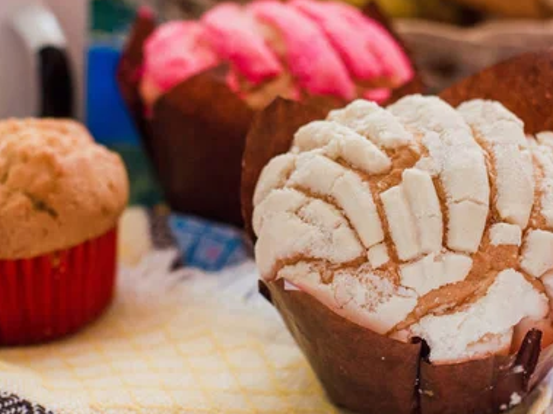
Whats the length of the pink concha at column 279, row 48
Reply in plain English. A ruler laid along the pink concha at column 279, row 48 would read about 8.8 centimeters.
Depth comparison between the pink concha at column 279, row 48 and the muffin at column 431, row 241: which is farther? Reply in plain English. Of the two, the pink concha at column 279, row 48 and the muffin at column 431, row 241, the farther is the pink concha.
